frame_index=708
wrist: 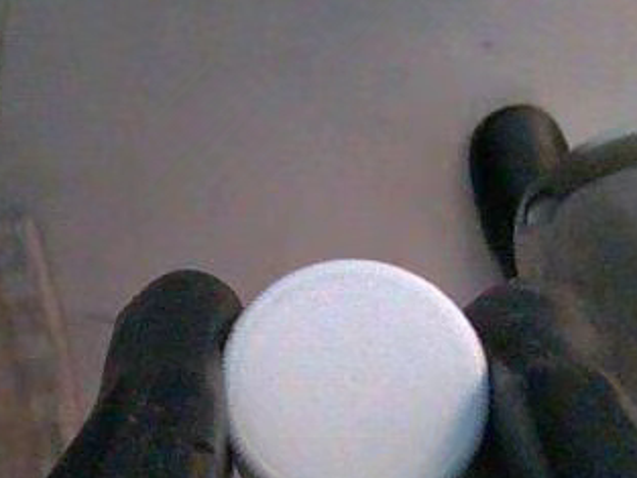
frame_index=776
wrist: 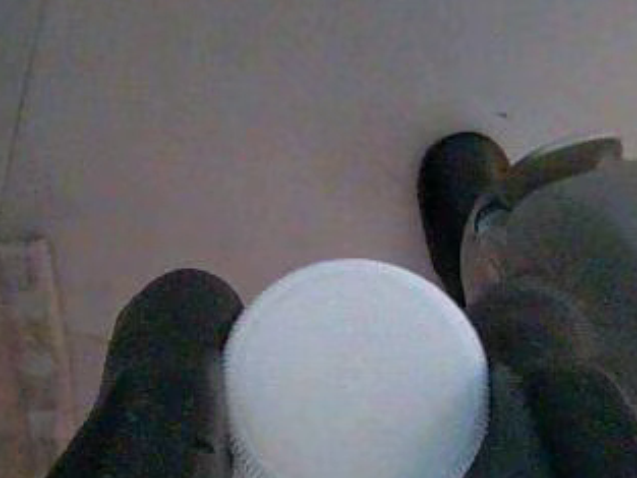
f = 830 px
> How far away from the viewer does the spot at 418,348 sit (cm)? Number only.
8.5
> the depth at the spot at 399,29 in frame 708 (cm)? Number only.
60.3
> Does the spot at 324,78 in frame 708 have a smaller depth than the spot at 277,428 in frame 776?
no
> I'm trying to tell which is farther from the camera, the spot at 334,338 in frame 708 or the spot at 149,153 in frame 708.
spot at 149,153 in frame 708
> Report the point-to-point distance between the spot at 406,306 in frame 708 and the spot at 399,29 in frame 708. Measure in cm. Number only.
54.1
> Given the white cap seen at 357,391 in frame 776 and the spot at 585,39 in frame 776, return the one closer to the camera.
white cap seen at 357,391 in frame 776
